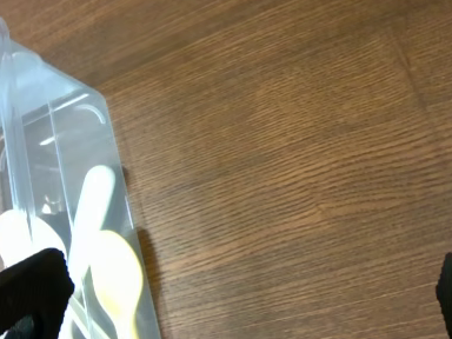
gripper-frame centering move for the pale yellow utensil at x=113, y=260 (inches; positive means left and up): (3.4, -4.0)
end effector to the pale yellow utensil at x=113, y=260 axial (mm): 108
